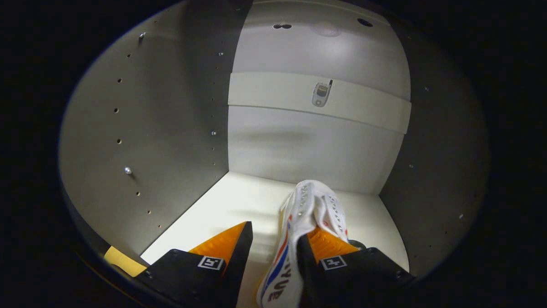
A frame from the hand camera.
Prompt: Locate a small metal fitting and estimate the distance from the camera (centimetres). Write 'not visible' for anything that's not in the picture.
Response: column 321, row 94, 22.8 centimetres

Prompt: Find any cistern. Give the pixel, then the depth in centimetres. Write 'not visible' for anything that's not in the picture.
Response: not visible

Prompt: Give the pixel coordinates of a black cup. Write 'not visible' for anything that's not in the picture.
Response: not visible

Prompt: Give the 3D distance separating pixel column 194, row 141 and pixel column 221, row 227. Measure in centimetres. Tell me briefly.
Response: About 14.4 centimetres.

